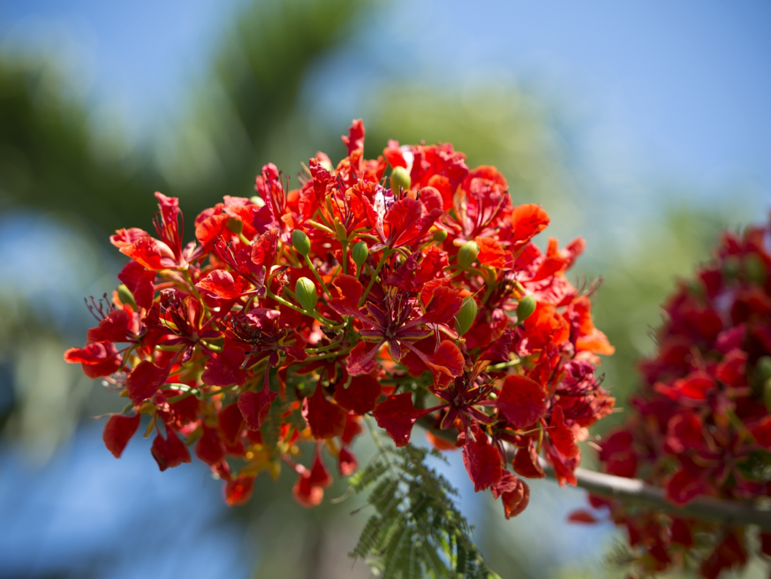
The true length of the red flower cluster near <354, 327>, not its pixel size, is twenty-seven centimetres.
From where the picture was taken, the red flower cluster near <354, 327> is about thirty-six centimetres away.
